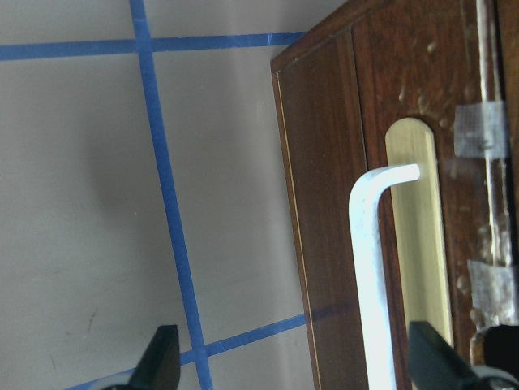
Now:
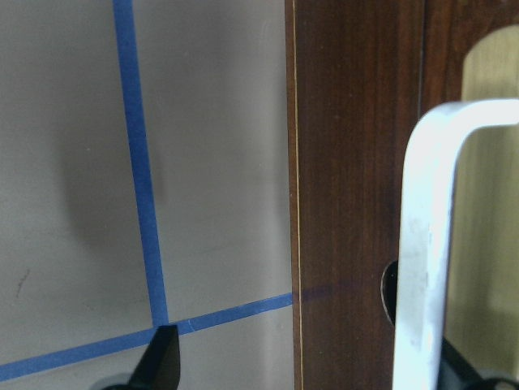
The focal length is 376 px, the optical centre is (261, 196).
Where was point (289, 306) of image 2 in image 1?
[303, 325]
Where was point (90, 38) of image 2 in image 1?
[132, 133]
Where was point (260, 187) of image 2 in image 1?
[268, 228]
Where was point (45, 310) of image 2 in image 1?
[109, 339]
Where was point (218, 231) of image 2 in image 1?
[238, 266]
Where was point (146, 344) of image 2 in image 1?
[188, 363]
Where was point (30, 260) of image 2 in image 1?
[97, 300]
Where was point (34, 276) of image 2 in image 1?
[101, 313]
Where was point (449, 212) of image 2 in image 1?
[377, 240]
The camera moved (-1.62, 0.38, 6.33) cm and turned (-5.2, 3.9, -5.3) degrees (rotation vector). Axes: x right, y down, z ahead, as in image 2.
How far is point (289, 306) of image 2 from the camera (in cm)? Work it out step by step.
In image 1: (303, 325)
Lens distortion: small
With the camera's turn undone = (303, 325) rotated by (5.2, -3.9, 5.3) degrees = (266, 290)
Parallax in x = 266 - 289 = -23 px
Pixels from centre = 266 - 261 = 5 px
Depth = (focal length * move right - pixels from centre * move ahead) / parallax = (376 * (-1.62) - 5 * 6.33) / (-23) = (-609.12 - 31.65) / (-23) = -640.77 / (-23) = 27.9 cm
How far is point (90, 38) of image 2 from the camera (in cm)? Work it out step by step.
In image 1: (132, 133)
Lens distortion: small
With the camera's turn undone = (132, 133) rotated by (5.2, -3.9, 5.3) degrees = (108, 82)
Parallax in y = 82 - 38 = 44 px
Pixels from centre = 82 - 196 = -114 px
Depth = (focal length * move down - pixels from centre * move ahead) / parallax = (376 * 0.38 - (-114) * 6.33) / 44 = (142.88 - (-721.62)) / 44 = 864.5 / 44 = 19.6 cm
